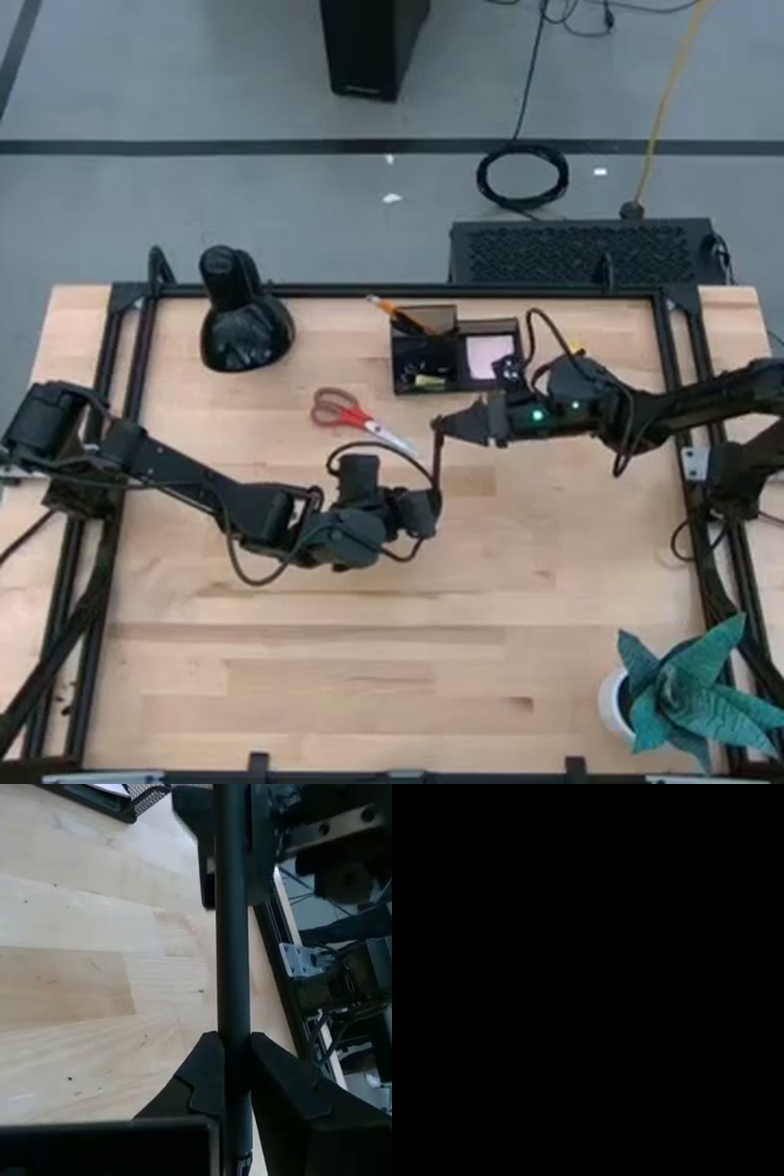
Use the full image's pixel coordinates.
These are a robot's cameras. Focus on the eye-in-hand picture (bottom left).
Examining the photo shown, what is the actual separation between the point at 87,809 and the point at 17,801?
0.066 metres

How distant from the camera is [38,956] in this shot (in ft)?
0.696

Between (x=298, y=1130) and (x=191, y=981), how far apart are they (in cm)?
27.3

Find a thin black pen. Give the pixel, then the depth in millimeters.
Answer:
(232, 947), 100 millimeters

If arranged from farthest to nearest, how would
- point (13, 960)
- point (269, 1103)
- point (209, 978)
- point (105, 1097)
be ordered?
point (209, 978) > point (105, 1097) > point (13, 960) > point (269, 1103)

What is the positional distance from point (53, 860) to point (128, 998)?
0.108 metres

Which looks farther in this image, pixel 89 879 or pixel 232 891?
pixel 89 879

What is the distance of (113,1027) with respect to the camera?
0.242 meters

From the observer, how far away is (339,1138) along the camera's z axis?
4.7 cm

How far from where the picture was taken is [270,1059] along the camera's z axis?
0.278 ft

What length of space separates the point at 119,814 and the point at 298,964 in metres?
0.331

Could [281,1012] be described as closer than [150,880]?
No

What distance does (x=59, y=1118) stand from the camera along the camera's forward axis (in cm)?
19.1

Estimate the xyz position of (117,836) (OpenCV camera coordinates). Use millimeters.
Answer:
(-68, -126, 311)

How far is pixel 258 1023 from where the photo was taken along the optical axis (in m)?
0.415

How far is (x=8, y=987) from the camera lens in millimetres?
191

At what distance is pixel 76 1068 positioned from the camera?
8.23 inches

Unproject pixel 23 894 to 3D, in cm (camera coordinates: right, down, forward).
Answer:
(-10.5, -5.2, 21.7)
